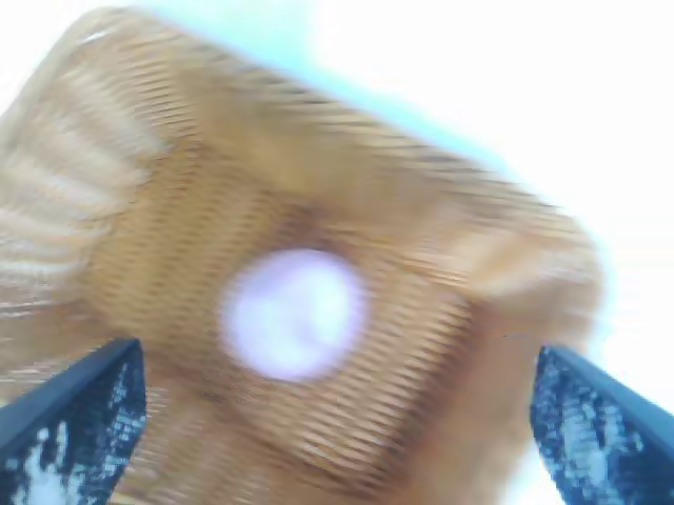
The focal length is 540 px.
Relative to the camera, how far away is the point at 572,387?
105 mm

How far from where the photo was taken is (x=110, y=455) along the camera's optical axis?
105 millimetres

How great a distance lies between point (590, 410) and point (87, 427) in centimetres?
9.0

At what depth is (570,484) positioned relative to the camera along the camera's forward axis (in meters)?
0.11

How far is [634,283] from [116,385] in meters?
0.21

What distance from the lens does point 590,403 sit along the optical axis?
99 mm

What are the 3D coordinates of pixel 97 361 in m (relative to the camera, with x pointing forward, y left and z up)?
(0.104, 0.046, -0.023)

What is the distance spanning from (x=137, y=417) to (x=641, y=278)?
21.2cm

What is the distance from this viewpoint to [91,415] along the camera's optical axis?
0.10 m

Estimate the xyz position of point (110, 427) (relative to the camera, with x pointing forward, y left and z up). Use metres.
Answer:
(0.104, 0.044, -0.036)

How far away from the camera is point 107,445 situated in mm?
104

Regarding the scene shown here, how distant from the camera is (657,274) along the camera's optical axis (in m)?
0.24

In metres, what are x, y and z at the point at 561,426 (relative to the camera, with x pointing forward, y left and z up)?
(0.109, -0.044, -0.037)

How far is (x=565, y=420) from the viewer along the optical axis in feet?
0.35

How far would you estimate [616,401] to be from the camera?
0.308ft
